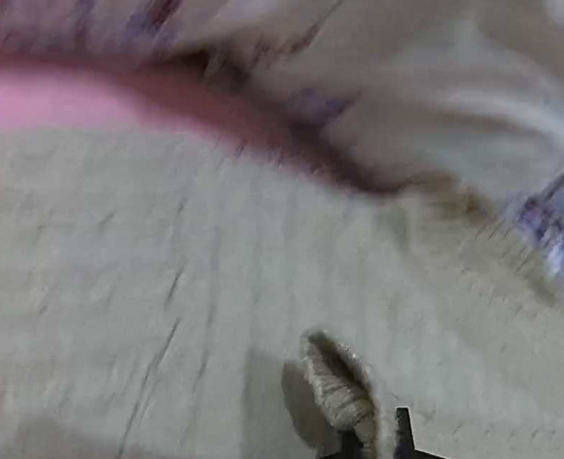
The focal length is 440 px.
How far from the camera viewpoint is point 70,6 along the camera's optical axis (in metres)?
0.132

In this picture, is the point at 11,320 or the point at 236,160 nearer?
the point at 11,320

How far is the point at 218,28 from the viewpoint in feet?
0.474

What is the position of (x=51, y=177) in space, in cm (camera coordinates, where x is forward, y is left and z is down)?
(12.3, 7.2, -1.9)

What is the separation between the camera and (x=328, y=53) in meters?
0.142

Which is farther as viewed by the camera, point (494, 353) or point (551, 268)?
point (551, 268)

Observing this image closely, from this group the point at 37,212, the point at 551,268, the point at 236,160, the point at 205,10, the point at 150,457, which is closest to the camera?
the point at 150,457

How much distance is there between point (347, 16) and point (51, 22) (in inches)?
4.30

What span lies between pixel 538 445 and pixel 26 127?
256 millimetres

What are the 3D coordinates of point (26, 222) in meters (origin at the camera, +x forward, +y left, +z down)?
(0.111, 0.074, -0.005)

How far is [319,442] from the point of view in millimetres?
117

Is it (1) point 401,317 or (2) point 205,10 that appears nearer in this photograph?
(2) point 205,10

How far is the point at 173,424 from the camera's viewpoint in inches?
3.98

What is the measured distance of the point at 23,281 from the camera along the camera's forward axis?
0.333 ft

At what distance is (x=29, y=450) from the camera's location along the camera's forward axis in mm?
78

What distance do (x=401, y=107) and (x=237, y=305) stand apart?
9.6 centimetres

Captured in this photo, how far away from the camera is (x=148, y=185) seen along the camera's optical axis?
13.7cm

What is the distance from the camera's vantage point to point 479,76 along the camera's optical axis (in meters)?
0.148

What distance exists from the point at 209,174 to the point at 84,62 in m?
0.078

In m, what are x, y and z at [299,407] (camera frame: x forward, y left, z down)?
(0.121, -0.004, 0.051)

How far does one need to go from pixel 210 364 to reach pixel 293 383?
26 mm

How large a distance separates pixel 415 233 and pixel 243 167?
0.080 m

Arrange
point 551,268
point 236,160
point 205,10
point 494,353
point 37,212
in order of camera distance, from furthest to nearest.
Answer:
point 551,268 > point 494,353 > point 236,160 > point 205,10 > point 37,212
